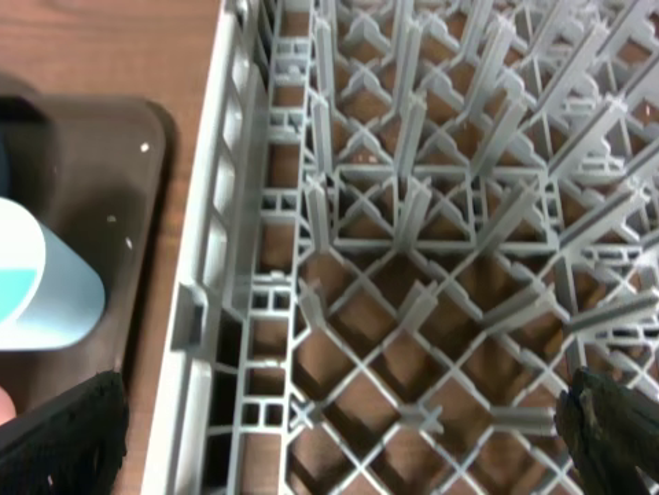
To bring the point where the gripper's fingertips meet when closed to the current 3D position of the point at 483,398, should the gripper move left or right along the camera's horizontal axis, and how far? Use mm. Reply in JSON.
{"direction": "right", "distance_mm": 88}

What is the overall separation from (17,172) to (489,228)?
0.338 meters

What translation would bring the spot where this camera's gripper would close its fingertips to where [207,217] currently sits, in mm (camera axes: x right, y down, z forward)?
(-59, -48, 118)

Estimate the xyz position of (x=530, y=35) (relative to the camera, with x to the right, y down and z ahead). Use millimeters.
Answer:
(157, -166, 341)

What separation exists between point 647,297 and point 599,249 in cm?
8.9

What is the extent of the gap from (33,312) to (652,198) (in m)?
0.375

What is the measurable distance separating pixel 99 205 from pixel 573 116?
0.347 m

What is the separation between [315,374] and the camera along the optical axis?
27.8 cm

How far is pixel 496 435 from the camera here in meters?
0.262

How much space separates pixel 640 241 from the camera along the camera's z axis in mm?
280

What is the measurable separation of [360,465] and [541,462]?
0.098m

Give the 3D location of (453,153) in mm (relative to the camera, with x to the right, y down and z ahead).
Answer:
(87, -66, 309)

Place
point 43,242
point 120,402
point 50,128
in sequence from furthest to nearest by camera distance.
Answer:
point 50,128, point 43,242, point 120,402

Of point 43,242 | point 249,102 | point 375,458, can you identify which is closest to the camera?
point 43,242

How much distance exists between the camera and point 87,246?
311mm

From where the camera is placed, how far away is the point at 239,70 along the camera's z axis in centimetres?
27.7

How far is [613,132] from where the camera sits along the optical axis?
315 millimetres

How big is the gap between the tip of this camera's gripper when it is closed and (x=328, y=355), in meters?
0.190

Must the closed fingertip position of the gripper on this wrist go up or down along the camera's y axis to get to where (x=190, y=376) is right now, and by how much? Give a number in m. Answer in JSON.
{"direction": "down", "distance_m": 0.021}

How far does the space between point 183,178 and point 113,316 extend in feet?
0.355

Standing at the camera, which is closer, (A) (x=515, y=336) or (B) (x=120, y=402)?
(B) (x=120, y=402)

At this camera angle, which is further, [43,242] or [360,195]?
[360,195]

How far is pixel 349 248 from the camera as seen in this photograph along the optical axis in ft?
0.955

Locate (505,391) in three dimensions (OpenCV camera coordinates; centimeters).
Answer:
(10.8, 8.8, 27.1)

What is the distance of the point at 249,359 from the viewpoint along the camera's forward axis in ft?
0.890

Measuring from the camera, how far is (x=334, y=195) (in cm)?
30.2
